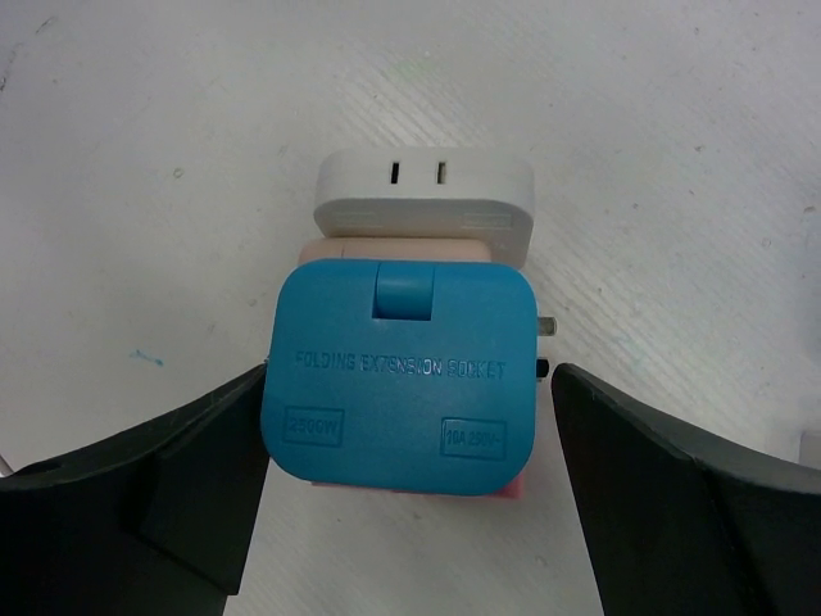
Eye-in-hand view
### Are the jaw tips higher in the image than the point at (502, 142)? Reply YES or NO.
NO.

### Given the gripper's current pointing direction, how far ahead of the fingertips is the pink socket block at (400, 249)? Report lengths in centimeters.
Approx. 2.2 cm.

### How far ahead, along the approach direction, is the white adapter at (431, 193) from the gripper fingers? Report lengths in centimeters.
Something like 2.7 cm.

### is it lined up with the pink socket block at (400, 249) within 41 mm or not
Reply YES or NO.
YES

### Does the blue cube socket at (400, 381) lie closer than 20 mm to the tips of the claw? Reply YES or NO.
NO

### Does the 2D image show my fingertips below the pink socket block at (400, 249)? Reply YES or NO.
YES.

